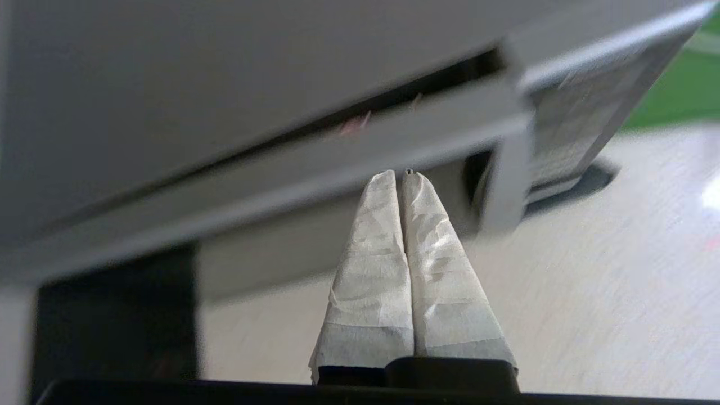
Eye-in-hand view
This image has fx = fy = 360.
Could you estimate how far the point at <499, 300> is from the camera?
Maybe 42.0cm.
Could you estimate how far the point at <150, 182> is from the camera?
Maybe 23.7cm.
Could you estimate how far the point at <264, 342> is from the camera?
Maybe 48.8cm.
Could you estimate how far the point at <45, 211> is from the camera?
Maybe 26.2cm.
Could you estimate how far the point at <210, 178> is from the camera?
Maybe 22.2cm.
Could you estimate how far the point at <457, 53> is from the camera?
Maybe 19.3cm.
